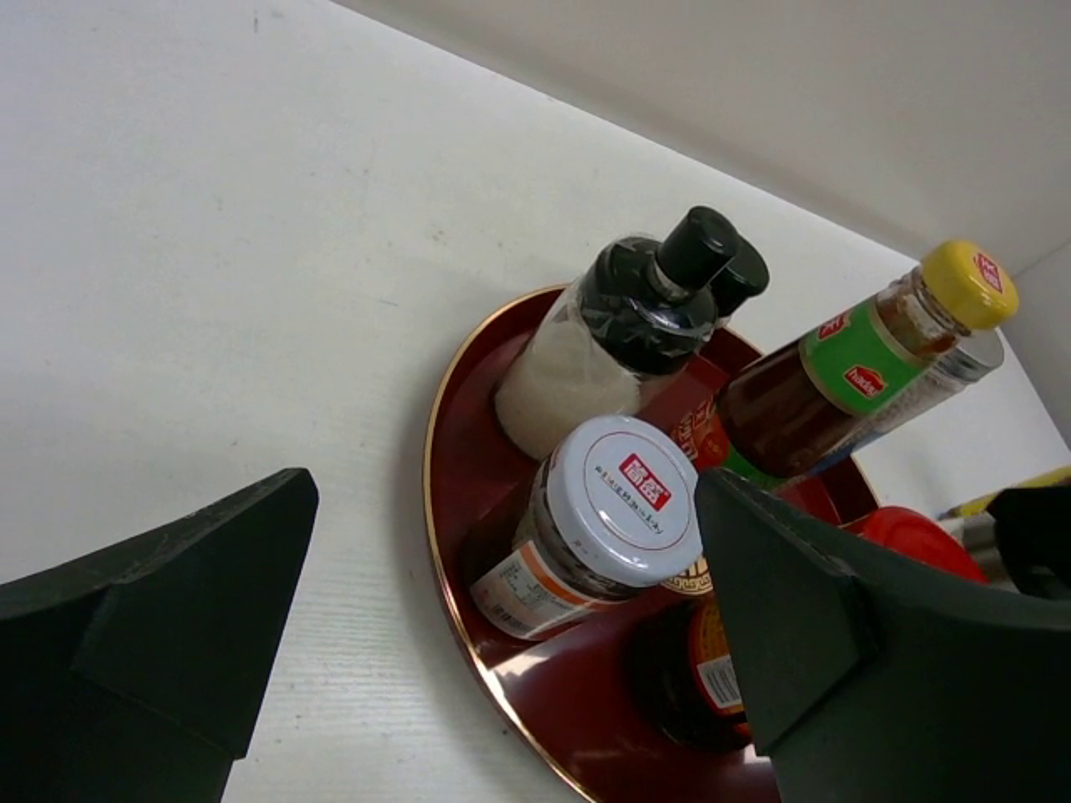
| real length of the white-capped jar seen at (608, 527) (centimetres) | 10.4 |
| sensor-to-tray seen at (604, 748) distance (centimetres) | 27.3 |
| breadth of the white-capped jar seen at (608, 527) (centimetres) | 5.1 |
